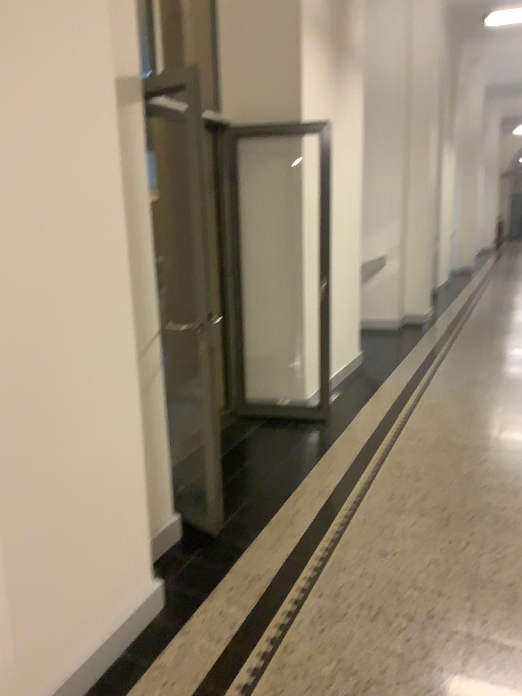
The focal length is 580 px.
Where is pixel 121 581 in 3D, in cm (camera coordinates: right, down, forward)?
(-51, 85, 212)

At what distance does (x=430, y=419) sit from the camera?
441cm

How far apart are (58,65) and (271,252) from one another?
8.88 feet

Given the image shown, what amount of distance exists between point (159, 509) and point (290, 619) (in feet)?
2.42

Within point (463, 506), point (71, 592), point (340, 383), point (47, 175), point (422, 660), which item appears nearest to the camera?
point (47, 175)

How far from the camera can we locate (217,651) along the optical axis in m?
2.07

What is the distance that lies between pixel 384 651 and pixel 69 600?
1104 millimetres

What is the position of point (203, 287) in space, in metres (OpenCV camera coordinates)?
(-0.26, -0.27, 2.57)

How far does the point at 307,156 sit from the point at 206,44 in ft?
3.52

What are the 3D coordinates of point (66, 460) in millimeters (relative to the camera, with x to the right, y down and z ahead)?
(-611, 353, 1831)

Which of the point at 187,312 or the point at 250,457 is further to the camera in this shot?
the point at 250,457

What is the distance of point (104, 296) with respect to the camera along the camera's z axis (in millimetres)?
1946

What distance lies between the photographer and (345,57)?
433 centimetres

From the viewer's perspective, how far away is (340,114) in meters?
4.50

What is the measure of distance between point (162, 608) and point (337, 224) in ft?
10.1

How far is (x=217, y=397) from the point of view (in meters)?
2.74

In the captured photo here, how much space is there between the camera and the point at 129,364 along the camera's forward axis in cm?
206

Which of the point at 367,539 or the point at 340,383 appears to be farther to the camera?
the point at 340,383

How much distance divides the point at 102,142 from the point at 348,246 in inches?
123

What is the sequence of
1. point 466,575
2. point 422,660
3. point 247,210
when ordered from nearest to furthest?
point 422,660 < point 466,575 < point 247,210

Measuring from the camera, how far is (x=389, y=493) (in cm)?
332

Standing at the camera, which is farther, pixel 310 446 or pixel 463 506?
pixel 310 446

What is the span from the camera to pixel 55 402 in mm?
1765
